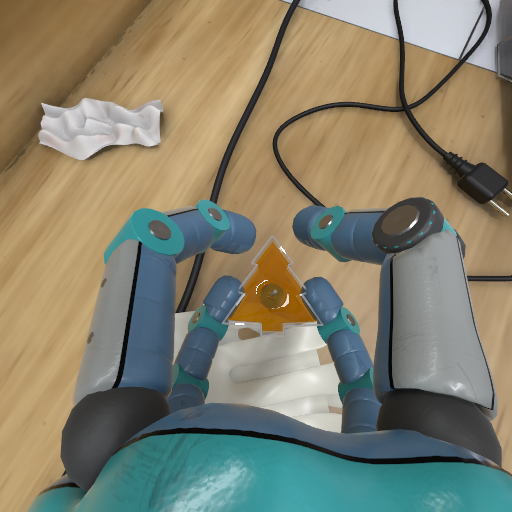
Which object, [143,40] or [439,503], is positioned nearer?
[439,503]

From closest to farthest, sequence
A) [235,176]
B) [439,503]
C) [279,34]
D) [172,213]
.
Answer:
[439,503], [172,213], [235,176], [279,34]

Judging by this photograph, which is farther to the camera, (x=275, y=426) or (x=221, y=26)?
(x=221, y=26)

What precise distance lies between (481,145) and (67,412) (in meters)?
0.366

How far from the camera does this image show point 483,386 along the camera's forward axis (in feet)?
0.136

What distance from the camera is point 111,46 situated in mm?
284

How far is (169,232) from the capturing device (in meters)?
0.073

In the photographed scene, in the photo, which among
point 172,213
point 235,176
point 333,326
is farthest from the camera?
point 235,176

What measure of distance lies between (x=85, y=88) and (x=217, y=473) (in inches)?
13.34

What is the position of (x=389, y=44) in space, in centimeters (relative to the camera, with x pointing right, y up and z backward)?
(12.3, 19.6, -26.6)

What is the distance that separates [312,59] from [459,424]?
0.306m

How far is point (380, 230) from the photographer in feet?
0.227

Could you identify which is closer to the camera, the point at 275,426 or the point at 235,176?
the point at 275,426

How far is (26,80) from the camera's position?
23.4cm

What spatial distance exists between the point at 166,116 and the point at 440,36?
0.262 meters

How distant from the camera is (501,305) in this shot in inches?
7.74

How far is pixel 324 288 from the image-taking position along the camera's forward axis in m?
0.128

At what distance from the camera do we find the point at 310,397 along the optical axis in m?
0.185

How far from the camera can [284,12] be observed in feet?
0.931

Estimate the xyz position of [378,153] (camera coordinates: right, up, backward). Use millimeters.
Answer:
(100, 84, -234)

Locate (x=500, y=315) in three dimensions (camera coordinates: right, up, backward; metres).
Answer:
(0.166, -0.040, -0.195)

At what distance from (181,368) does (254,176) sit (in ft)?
0.544
